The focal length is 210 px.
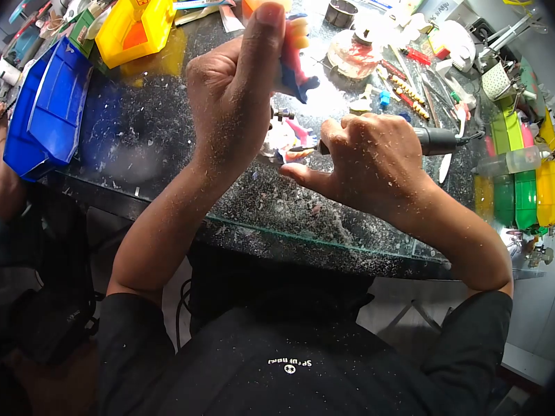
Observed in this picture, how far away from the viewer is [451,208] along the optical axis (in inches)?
5.55

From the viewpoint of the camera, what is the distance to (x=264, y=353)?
8.31 inches

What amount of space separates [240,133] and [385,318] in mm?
1353

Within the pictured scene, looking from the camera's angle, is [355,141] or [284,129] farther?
[284,129]

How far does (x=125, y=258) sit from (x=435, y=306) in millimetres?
1890

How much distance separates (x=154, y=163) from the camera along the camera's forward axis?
23.8 centimetres

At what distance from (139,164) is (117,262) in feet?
0.43

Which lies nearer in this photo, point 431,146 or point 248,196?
point 431,146

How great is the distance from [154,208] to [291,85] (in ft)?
0.50

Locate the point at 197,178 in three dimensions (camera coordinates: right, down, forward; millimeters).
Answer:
(-60, -22, 150)

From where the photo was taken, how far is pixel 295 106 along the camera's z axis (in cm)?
25.8

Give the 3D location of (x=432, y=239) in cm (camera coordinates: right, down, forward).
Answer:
(14.2, 3.0, 15.6)

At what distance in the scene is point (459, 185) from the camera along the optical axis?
0.910 ft

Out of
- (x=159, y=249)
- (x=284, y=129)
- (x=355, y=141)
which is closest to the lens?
(x=355, y=141)

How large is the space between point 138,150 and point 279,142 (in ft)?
0.62

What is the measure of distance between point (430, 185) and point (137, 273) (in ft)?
0.96

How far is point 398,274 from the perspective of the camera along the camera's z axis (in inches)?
10.45

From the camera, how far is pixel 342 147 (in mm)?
158

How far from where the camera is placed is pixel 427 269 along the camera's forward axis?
27.0 cm

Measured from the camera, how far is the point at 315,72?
0.29 metres

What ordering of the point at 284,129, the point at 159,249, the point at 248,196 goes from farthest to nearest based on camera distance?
the point at 248,196
the point at 284,129
the point at 159,249

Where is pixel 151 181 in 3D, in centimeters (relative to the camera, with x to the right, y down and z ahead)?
(-16.1, -3.4, 23.8)

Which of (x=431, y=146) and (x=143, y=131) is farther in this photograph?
(x=143, y=131)
